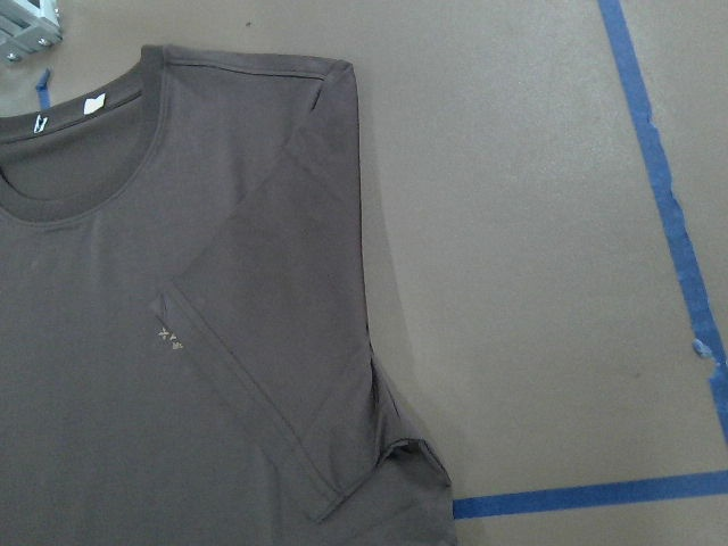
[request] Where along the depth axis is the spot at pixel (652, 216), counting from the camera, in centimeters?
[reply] I'd say 26.2 centimeters.
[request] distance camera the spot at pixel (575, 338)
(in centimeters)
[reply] The camera is 26.4 centimeters from the spot at pixel (575, 338).
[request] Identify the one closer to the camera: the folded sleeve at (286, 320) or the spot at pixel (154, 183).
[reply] Should be the folded sleeve at (286, 320).
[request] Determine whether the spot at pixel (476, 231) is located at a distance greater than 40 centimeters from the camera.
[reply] nope
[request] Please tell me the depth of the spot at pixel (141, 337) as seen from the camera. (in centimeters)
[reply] Estimated at 34.7 centimeters.
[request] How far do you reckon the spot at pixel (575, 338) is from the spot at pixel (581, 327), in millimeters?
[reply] Around 7 millimeters, point to point.
